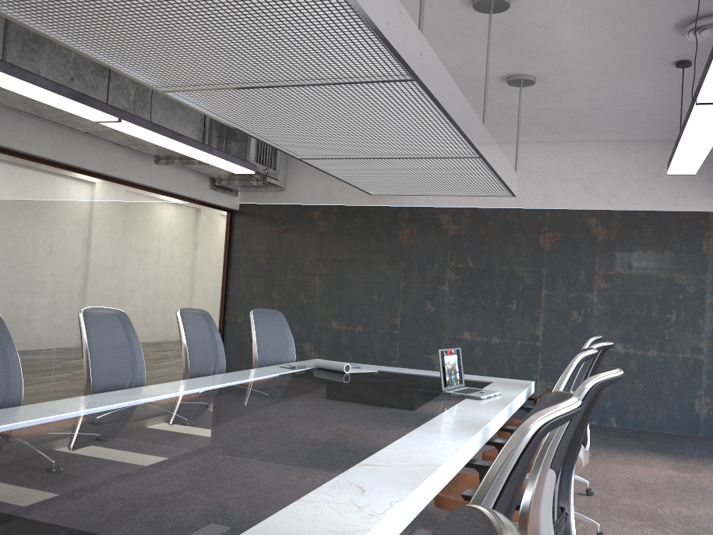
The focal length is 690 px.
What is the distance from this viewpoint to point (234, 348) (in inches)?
386

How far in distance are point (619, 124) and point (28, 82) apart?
5.82 metres

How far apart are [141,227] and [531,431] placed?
7.50 metres

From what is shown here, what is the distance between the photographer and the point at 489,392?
172 inches

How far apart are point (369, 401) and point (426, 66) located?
1.84 meters

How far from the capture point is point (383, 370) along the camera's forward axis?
217 inches

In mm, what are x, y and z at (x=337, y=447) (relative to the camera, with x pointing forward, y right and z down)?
(2658, -72, 692)

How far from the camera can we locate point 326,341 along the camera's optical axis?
9328 millimetres

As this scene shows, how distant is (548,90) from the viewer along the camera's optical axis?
6.42 meters

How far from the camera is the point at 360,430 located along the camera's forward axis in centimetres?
303

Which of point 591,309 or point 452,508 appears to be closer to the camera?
point 452,508

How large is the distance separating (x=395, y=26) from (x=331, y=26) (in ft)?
0.88

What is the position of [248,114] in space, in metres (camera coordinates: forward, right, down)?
(3.91, -0.61, -0.86)

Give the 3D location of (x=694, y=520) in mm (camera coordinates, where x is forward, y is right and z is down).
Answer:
(4525, 2228, 1666)

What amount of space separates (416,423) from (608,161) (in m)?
5.99

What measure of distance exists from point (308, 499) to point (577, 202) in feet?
23.3

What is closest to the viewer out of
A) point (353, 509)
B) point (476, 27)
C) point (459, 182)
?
point (353, 509)

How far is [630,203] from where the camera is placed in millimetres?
8104

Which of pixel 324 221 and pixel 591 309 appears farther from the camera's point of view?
pixel 324 221

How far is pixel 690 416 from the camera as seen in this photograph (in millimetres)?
7747

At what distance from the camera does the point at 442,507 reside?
3.10 m

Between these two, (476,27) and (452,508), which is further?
(476,27)

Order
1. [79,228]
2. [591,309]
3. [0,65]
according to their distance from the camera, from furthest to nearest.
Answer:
[591,309] > [79,228] > [0,65]
